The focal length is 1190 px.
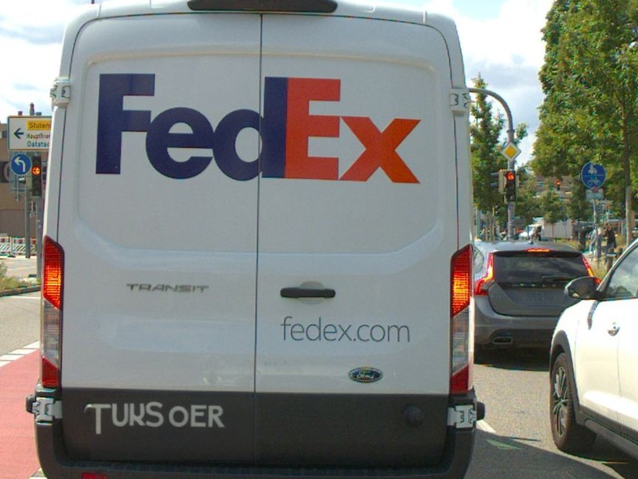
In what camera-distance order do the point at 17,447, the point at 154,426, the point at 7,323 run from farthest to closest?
the point at 7,323, the point at 17,447, the point at 154,426

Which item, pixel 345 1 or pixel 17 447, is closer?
pixel 345 1

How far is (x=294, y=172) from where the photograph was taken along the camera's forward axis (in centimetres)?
522

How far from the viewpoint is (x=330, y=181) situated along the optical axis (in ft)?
17.1

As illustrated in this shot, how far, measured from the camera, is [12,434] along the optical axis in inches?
354

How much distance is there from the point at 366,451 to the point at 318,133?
1.32m

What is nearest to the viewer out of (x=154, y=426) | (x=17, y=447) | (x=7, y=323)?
(x=154, y=426)

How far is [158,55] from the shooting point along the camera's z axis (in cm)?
523

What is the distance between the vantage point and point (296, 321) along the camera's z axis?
514 centimetres

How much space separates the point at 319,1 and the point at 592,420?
4.11 meters

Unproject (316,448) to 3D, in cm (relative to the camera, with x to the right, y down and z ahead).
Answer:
(-1, 84, 506)

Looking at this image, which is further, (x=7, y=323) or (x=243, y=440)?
(x=7, y=323)

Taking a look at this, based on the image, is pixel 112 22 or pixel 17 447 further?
pixel 17 447

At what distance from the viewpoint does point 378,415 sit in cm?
508

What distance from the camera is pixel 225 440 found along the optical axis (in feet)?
16.6

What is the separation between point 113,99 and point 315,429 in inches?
64.2

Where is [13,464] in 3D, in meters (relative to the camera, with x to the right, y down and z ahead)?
(-2.04, 1.43, 7.93)

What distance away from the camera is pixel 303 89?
5232 millimetres

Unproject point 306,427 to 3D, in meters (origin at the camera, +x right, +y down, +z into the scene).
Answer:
(-0.05, 0.76, 5.08)

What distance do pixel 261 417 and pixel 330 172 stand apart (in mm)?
1055

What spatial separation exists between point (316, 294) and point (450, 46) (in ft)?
4.00

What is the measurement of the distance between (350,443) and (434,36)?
5.72 ft

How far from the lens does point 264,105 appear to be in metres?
5.21
